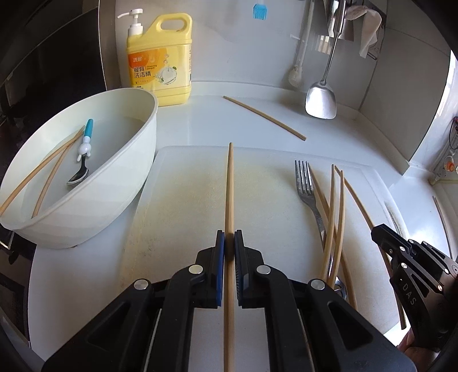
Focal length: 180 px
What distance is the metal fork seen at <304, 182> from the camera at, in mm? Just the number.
199

